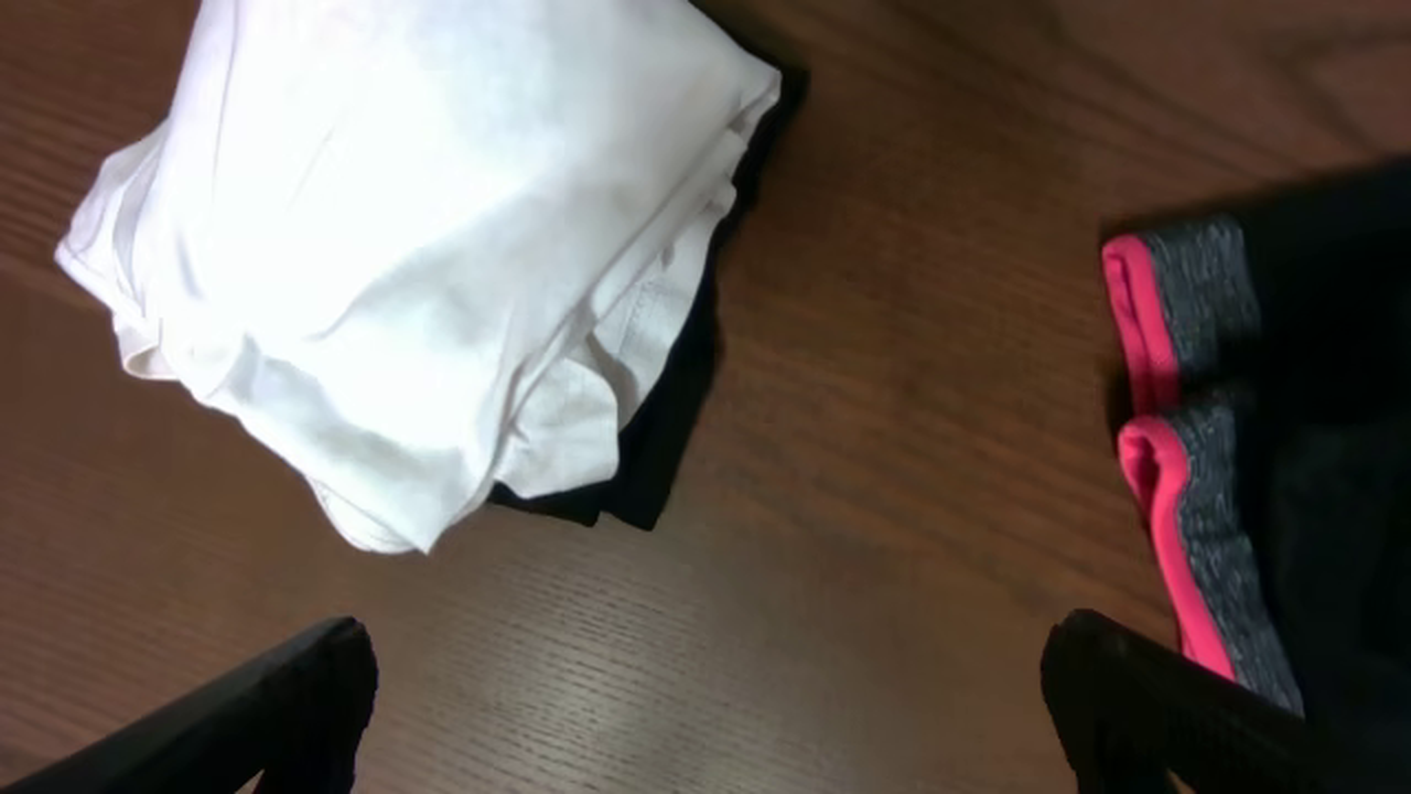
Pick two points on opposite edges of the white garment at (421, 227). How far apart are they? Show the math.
Physical size ≈ 17.8 cm
Edge pixels: (170, 110), (669, 343)
Apparent size = √((669 − 170)² + (343 − 110)²) = 551 px
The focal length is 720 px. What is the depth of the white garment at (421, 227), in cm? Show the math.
Distance from the camera = focal length × physical size ÷ apparent size = 720 × 17.8 ÷ 551 = 23.3 cm
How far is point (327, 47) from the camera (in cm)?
21.0
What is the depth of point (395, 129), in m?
0.212
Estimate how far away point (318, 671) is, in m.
0.082
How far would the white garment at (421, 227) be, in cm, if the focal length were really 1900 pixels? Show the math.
Distance from the camera = focal length × physical size ÷ apparent size = 1900 × 17.8 ÷ 551 = 61.4 cm
